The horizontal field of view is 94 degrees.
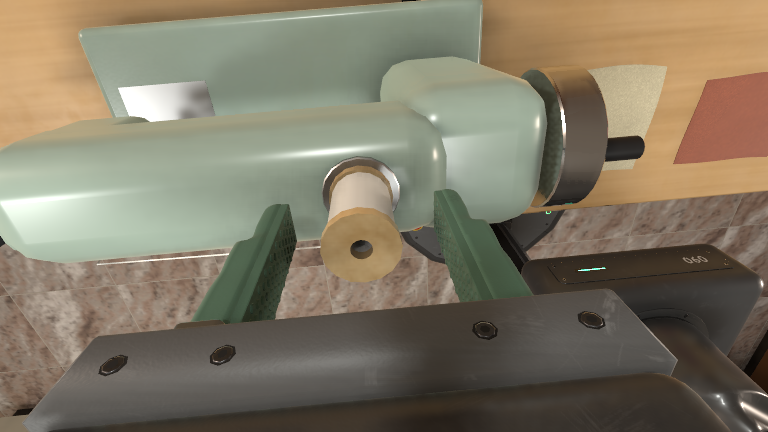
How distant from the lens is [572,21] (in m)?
0.367

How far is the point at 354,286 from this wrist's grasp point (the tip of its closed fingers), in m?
1.366

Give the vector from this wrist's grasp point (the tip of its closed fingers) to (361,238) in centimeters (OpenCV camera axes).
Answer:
(0.1, 0.8, -2.6)

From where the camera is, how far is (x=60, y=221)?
0.183 meters

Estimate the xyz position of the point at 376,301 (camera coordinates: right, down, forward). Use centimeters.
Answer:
(-3.2, 36.4, 153.9)

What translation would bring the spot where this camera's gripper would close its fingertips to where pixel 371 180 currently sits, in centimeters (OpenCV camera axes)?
(0.3, -1.6, 0.3)

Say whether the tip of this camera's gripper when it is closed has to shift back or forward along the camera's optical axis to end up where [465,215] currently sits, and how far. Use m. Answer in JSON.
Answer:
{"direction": "back", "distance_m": 0.026}

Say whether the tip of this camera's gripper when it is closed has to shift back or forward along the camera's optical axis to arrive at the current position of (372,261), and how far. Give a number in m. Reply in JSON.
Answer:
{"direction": "back", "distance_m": 0.021}

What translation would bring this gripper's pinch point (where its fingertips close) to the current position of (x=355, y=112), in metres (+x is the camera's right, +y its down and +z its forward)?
(-0.006, -0.054, 0.026)

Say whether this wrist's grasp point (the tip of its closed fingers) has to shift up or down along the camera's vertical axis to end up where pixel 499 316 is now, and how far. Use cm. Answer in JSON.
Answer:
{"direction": "down", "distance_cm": 2.0}

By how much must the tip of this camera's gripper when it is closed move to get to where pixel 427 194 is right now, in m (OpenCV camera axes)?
(0.032, -0.012, 0.027)

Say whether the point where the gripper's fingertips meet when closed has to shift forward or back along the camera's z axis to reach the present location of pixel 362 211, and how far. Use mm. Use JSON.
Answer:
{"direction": "back", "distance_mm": 30}

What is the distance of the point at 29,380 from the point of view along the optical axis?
1.636m

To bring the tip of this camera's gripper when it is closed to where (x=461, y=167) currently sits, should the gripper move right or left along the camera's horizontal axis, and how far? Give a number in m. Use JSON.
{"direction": "right", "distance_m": 0.052}

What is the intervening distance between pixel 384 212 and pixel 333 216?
0.020 m

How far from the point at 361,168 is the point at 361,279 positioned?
0.181ft

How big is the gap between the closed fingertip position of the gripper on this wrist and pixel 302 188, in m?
0.040

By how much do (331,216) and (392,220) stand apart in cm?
2.6

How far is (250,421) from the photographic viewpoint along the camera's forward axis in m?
0.056

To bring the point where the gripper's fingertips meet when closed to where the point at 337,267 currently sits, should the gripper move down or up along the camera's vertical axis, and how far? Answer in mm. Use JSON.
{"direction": "down", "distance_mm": 20}
